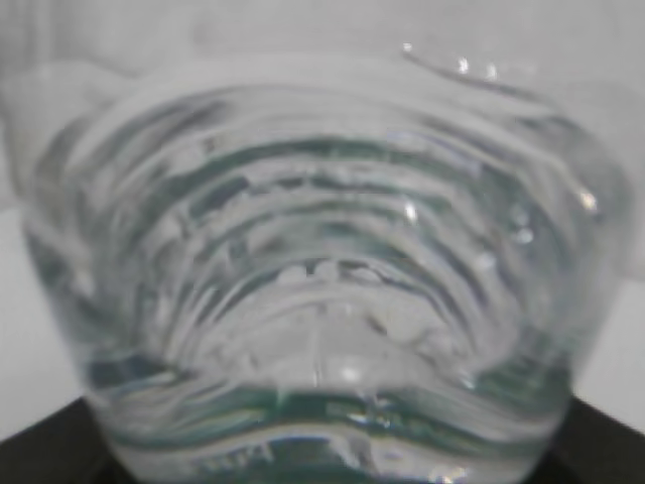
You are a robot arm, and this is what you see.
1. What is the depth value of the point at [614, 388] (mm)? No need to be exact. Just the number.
299
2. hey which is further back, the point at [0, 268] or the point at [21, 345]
point at [0, 268]
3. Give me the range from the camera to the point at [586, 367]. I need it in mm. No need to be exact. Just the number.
311
